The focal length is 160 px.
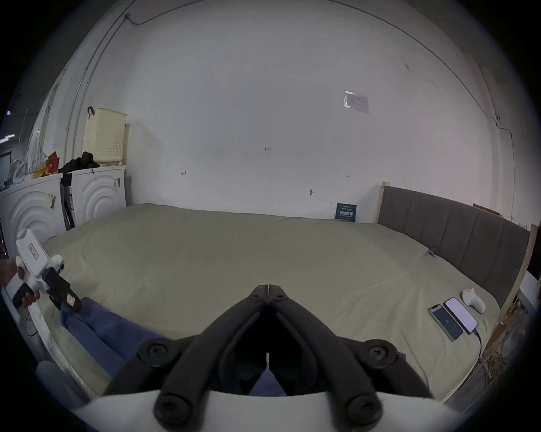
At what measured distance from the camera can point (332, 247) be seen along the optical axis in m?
0.637

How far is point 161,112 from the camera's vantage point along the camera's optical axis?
95.0cm

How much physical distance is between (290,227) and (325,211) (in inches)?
17.13

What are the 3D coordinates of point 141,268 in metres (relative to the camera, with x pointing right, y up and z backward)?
(-0.386, -0.156, -0.358)

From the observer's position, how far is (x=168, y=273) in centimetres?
37.3

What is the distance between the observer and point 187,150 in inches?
41.14

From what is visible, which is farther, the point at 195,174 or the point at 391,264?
the point at 195,174

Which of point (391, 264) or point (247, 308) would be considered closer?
point (247, 308)

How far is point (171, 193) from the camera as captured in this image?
1.126 m

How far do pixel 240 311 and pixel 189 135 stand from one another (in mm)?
1299

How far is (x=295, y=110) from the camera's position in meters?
0.972

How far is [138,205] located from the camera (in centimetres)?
104.3

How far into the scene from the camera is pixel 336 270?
1.552ft

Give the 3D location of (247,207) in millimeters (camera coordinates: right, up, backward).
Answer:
(-166, 64, -1152)

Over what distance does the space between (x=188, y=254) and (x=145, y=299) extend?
0.233 m

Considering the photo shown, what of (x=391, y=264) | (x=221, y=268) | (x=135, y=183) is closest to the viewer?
(x=221, y=268)

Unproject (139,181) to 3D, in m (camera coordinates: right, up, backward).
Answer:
(-1.179, 0.316, -1.095)

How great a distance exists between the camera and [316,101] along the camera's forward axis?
948 millimetres

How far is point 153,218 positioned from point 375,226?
1.440m

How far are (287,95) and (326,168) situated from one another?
0.617m

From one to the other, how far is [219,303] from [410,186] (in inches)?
65.64

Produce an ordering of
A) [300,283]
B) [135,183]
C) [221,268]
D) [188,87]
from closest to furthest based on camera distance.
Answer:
1. [300,283]
2. [221,268]
3. [188,87]
4. [135,183]

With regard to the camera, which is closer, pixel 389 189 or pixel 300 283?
pixel 300 283
